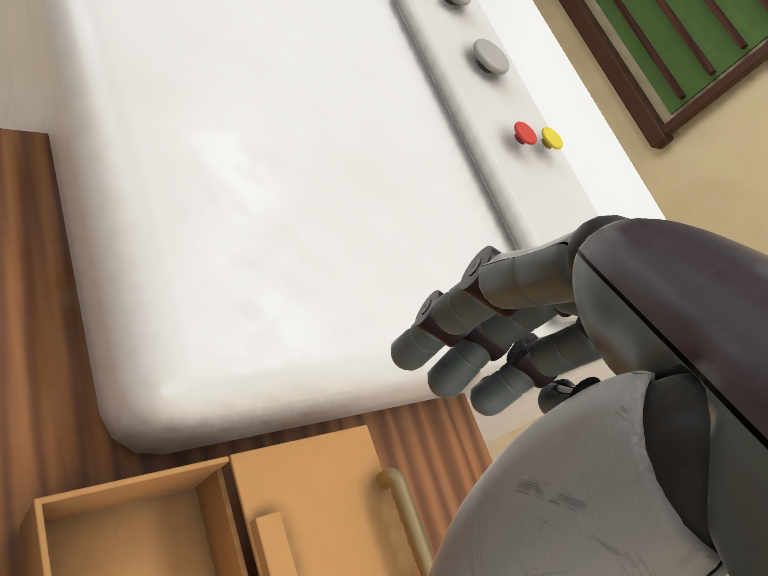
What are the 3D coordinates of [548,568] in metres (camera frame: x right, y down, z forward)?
(0.021, 0.036, 0.080)

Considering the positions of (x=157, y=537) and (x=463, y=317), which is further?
(x=157, y=537)

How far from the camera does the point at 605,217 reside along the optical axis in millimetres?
129

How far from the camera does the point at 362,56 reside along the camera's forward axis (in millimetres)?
556

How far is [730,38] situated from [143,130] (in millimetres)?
2518

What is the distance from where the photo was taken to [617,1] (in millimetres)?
2560

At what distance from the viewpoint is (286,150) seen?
17.24 inches

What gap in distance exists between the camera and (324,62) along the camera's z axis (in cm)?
51.9

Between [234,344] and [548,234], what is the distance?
0.304 meters

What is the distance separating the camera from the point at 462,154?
0.564 meters

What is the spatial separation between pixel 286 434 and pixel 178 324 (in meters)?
0.119

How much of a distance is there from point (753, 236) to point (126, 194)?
2.426 meters

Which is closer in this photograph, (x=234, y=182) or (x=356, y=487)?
(x=356, y=487)

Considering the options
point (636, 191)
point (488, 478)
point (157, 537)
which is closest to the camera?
point (488, 478)

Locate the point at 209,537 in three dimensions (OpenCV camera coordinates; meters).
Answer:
(-0.095, 0.136, 0.341)

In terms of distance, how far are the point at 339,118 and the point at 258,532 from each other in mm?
315

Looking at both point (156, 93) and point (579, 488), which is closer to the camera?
point (579, 488)

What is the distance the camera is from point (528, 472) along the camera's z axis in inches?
3.33

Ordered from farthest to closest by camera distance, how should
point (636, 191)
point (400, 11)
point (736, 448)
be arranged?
point (636, 191) → point (400, 11) → point (736, 448)

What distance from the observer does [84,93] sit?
38.0 cm

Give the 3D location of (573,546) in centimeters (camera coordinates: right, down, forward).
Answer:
(2.4, 3.2, 7.8)

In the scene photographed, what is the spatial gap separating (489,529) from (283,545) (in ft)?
0.811

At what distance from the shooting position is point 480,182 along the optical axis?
55.6 cm
